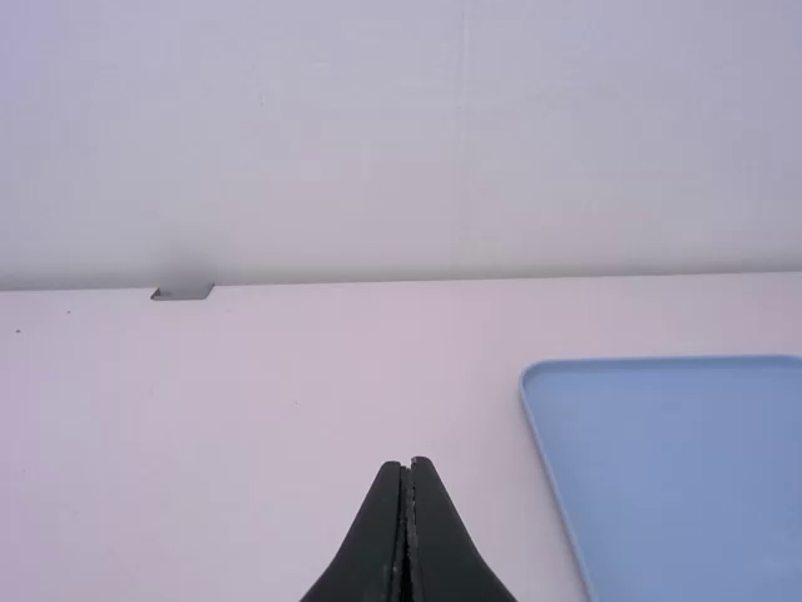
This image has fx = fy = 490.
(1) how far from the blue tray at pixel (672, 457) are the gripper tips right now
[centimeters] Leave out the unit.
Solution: 32.4
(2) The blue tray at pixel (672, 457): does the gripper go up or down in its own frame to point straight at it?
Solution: down
